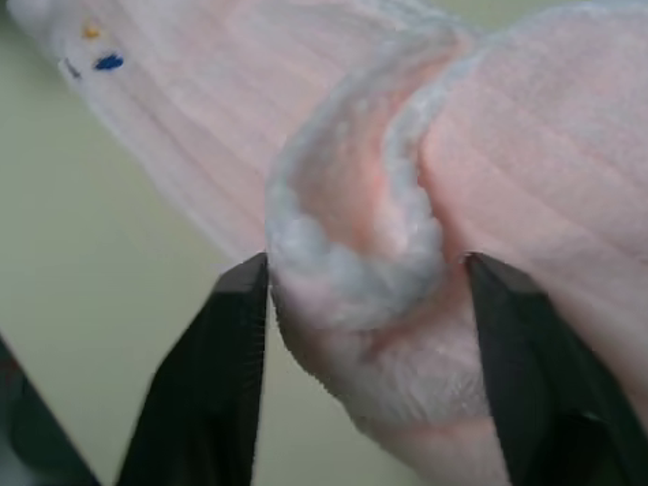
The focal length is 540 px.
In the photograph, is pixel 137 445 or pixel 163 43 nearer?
pixel 137 445

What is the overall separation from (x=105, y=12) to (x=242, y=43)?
92mm

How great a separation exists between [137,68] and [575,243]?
21.5 centimetres

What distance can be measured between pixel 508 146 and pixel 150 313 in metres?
0.16

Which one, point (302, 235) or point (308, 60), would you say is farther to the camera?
point (308, 60)

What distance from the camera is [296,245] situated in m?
0.12

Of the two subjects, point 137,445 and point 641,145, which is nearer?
point 137,445

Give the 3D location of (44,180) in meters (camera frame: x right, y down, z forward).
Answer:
(-0.137, -0.030, 0.261)

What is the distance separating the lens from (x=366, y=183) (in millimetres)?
145

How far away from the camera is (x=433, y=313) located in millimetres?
129

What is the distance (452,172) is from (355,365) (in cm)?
5.7

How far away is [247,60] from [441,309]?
6.11 inches

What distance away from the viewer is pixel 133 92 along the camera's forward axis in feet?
0.84

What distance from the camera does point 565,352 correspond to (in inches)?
3.59

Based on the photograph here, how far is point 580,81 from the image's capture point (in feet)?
0.48

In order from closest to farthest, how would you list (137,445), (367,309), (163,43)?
(137,445) → (367,309) → (163,43)

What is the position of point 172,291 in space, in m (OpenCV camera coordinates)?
(-0.063, 0.020, 0.223)

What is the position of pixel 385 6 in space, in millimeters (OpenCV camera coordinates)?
(25, -96, 217)

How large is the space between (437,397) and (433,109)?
0.254 feet

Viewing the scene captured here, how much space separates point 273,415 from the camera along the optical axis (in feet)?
0.66

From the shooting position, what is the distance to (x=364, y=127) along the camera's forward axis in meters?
0.15

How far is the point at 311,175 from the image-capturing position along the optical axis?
0.459 feet

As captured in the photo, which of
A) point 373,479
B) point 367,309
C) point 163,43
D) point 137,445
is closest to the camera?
point 137,445
